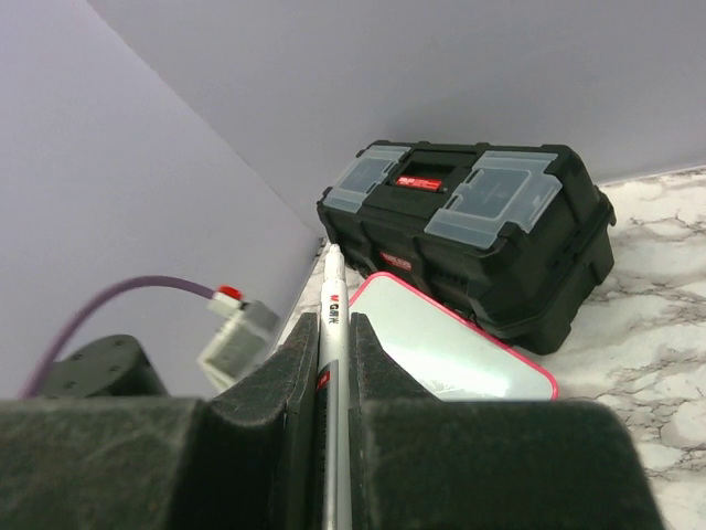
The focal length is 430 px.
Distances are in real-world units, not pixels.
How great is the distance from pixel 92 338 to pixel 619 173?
888mm

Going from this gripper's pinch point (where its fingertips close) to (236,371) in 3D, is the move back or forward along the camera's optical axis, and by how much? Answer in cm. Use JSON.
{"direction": "forward", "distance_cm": 12.6}

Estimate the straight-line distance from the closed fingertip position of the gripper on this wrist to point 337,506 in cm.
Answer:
6.8

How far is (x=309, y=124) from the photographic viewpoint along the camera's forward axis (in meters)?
0.828

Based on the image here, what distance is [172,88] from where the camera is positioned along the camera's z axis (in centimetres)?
86.4

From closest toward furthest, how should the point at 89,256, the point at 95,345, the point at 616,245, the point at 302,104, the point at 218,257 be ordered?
the point at 95,345 → the point at 616,245 → the point at 89,256 → the point at 302,104 → the point at 218,257

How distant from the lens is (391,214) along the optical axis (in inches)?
23.49

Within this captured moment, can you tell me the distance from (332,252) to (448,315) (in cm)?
41.1

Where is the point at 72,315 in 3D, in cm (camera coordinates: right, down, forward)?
(-45.5, 7.7, 68.8)

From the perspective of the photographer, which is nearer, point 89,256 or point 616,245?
point 616,245

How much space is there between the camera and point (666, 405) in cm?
45.4

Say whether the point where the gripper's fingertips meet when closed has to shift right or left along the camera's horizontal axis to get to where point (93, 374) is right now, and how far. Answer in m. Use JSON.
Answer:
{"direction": "left", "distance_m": 0.154}

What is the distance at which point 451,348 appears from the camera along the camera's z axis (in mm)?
547

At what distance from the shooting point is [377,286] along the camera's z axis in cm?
60.0

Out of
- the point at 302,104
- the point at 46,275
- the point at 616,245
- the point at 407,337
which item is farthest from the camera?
the point at 302,104

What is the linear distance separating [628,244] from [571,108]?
21.1 cm

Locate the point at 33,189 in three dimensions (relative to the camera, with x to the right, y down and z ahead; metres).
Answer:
(-0.501, -0.121, 0.665)

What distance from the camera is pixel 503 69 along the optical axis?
614 millimetres

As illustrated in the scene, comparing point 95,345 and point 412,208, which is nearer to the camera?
point 95,345

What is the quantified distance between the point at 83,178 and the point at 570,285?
759 mm

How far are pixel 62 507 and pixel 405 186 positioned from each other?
2.018 feet

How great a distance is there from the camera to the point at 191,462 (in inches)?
1.49

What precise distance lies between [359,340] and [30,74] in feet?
2.716

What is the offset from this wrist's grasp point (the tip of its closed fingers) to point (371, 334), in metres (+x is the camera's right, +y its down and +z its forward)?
(0.010, -0.001, -0.031)

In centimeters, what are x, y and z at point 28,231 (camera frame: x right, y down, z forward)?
(-50.0, -5.5, 65.3)

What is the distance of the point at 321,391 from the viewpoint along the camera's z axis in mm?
114

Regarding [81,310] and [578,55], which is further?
[81,310]
